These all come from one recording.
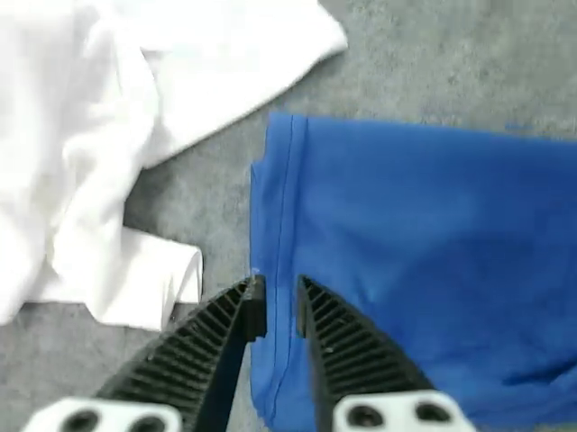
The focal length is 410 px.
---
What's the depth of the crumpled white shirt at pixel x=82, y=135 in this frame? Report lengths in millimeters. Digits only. 208
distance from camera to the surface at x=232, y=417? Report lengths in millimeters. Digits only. 203
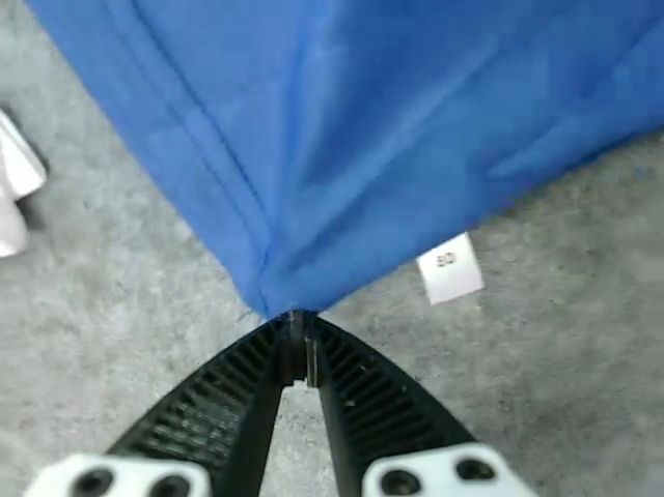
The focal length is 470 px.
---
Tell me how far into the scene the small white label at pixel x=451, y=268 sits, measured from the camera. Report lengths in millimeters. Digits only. 145
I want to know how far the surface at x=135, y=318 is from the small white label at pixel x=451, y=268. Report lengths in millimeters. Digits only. 102
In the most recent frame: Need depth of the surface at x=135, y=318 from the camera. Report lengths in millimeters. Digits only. 154
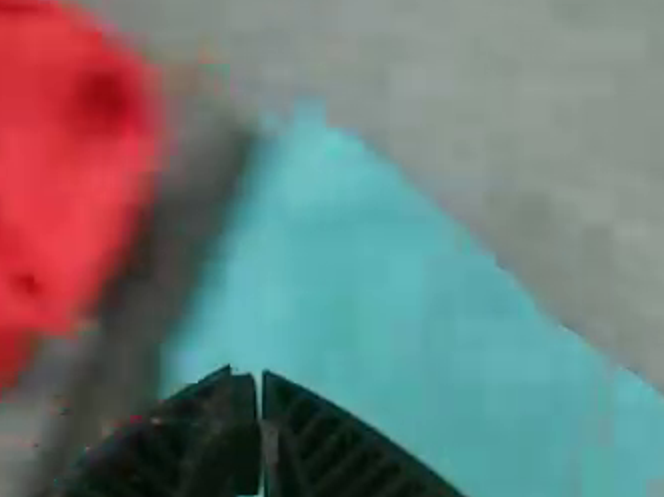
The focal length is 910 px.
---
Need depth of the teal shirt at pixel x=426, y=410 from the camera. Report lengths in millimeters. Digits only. 275
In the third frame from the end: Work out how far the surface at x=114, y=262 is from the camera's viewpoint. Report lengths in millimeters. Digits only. 193
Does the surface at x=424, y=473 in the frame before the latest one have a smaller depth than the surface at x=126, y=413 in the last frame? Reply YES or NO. YES
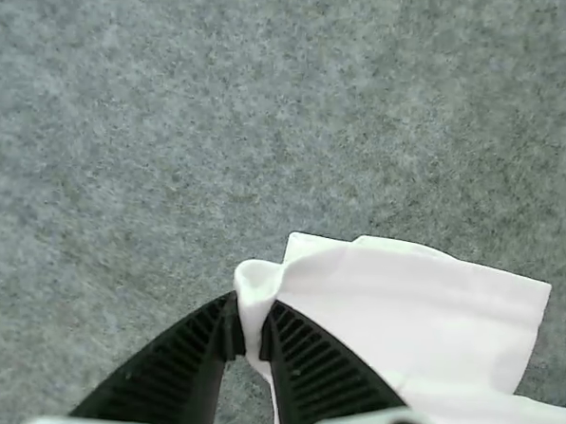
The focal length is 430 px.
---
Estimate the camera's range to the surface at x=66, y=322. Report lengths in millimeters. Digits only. 180
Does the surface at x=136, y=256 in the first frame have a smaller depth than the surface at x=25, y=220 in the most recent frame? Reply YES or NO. NO
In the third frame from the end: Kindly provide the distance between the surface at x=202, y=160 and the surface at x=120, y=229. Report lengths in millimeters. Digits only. 34
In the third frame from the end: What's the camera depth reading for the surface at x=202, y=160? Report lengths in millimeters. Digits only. 134
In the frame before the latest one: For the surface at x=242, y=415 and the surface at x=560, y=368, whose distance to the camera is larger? surface at x=560, y=368
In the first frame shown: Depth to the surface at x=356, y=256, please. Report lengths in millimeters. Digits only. 201
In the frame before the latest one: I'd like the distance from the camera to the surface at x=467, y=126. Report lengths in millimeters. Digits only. 321
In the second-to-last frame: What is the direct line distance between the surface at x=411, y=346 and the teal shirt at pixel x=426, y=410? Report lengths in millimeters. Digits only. 20
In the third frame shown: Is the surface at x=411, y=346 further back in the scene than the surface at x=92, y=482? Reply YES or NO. YES
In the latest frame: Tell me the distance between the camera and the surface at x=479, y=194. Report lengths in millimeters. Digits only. 188
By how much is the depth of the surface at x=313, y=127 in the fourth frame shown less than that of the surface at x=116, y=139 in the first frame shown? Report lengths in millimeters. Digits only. 27
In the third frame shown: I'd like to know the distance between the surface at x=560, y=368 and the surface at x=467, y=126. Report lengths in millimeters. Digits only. 90
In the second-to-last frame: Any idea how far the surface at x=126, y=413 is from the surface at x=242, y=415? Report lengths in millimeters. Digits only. 143
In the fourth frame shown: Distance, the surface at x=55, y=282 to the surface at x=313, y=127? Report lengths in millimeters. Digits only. 124
